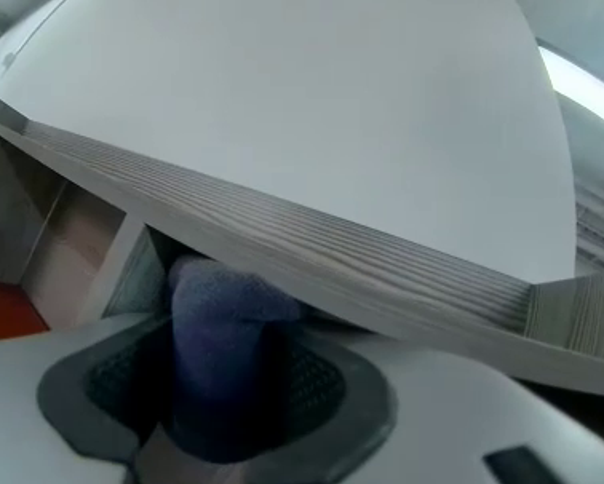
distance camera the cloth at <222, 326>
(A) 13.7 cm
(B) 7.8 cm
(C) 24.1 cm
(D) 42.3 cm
(B)
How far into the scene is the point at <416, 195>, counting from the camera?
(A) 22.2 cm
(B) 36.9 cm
(A)
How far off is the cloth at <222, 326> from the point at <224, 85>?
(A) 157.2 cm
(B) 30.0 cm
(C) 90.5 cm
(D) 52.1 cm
(B)
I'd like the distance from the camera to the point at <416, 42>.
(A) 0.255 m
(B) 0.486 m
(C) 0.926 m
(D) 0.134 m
(A)
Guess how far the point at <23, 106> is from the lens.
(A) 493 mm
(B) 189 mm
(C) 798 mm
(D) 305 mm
(D)
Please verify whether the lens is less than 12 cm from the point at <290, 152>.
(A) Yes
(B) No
(B)
